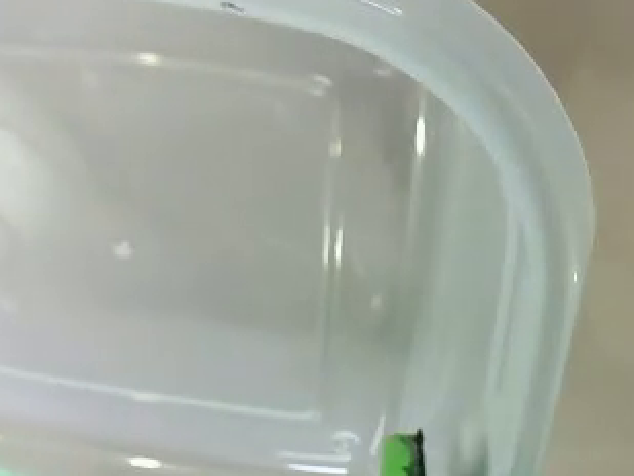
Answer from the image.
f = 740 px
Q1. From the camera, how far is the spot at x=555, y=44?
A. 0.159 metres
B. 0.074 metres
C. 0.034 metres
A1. A. 0.159 metres

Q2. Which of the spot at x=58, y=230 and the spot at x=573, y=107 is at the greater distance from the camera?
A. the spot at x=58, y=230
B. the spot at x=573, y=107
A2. A. the spot at x=58, y=230

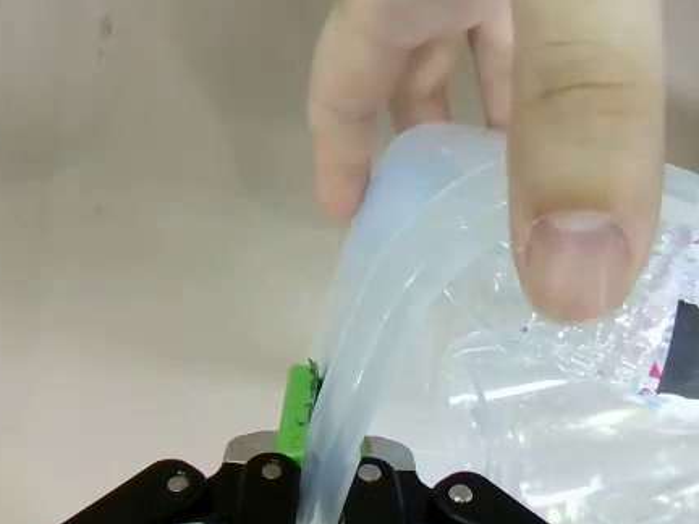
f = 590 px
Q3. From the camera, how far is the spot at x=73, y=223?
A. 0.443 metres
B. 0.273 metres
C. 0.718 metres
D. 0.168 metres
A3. B. 0.273 metres

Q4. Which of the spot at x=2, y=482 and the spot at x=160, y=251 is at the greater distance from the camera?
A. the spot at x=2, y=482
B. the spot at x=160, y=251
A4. A. the spot at x=2, y=482

